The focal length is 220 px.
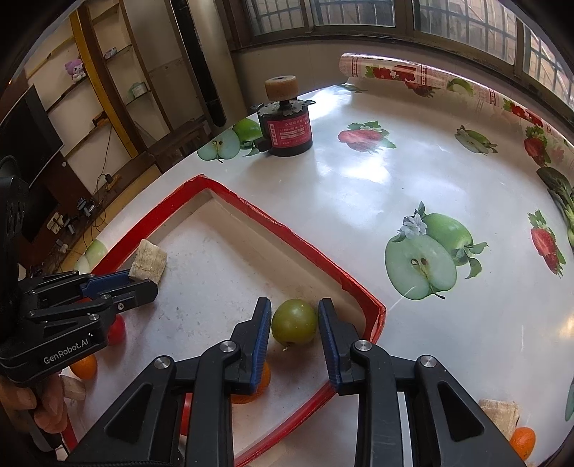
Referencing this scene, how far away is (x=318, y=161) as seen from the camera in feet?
0.74

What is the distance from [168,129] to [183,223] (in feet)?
6.07

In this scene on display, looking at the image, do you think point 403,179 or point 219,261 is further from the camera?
point 403,179

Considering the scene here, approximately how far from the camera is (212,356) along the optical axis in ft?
0.22

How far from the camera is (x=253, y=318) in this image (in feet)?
0.31

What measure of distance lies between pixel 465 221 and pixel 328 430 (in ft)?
0.65

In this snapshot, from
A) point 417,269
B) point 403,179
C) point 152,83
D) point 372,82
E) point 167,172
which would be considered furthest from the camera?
point 152,83

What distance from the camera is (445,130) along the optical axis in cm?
24.4

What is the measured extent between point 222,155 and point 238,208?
0.399 ft

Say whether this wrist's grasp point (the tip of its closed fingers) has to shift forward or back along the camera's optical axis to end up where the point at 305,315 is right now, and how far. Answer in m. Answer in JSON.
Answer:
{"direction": "back", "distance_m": 0.024}

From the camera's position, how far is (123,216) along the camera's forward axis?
0.674ft

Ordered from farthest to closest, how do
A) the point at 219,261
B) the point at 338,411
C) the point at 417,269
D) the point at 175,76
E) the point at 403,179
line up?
the point at 175,76, the point at 403,179, the point at 219,261, the point at 417,269, the point at 338,411

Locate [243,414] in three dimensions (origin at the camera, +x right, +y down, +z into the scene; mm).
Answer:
(-30, 100, 103)

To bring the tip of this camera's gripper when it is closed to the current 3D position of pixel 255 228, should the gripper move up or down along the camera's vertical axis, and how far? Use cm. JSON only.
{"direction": "up", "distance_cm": 5.1}

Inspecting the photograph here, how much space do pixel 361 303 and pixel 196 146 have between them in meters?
1.68

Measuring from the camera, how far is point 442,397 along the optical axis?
4.6 cm

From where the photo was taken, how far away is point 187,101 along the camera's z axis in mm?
1482

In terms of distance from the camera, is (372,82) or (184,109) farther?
(184,109)

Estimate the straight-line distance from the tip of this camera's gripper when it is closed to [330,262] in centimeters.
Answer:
3.5

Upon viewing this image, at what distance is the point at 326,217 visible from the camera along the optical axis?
18.1 centimetres

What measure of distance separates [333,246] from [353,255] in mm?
17

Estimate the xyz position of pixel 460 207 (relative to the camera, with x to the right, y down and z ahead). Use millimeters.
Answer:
(159, -38, 163)

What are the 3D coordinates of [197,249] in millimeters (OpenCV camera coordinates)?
(-83, 2, 180)

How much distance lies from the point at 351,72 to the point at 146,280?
430 millimetres

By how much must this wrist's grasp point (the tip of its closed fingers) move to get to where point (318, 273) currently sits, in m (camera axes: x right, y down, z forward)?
(0.015, -0.020, 0.009)

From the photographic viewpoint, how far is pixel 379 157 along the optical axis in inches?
8.58

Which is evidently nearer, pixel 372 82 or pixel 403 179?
pixel 403 179
